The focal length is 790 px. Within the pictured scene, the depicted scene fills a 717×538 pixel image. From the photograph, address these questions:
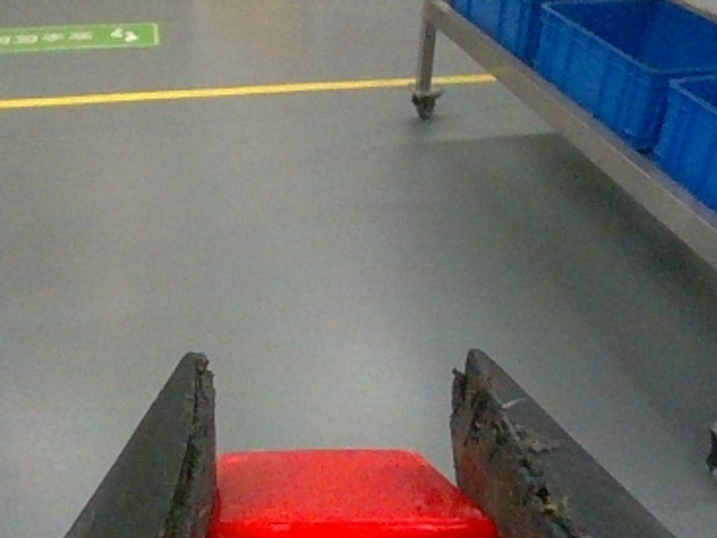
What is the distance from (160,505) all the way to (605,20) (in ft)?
6.73

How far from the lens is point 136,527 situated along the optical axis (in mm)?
68

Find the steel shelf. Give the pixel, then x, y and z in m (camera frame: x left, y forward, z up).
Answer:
(647, 196), at (-0.517, 1.500, 0.135)

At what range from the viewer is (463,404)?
0.337 ft

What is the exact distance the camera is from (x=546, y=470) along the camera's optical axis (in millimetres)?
78

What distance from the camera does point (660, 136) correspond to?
151.0cm

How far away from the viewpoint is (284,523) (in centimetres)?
8.2

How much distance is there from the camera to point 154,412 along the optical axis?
8.6 centimetres

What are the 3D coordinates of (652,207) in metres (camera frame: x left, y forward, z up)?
(-0.523, 1.491, 0.112)

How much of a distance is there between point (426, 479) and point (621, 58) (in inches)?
63.70

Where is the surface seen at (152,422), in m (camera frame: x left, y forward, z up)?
(0.022, 0.084, -0.016)

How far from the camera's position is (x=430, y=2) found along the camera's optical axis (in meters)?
2.31

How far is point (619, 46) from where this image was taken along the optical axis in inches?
77.91
